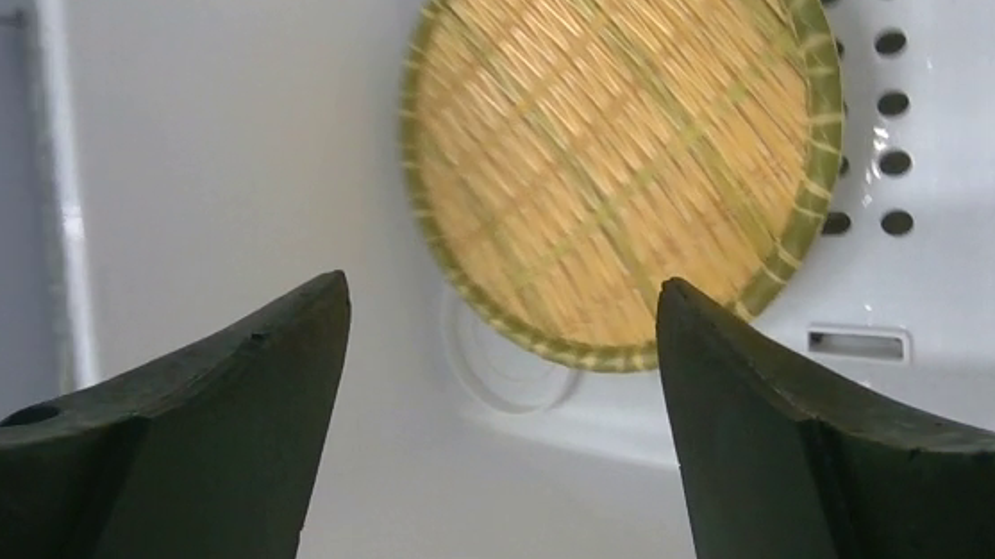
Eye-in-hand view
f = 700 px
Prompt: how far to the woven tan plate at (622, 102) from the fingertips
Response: 12.7cm

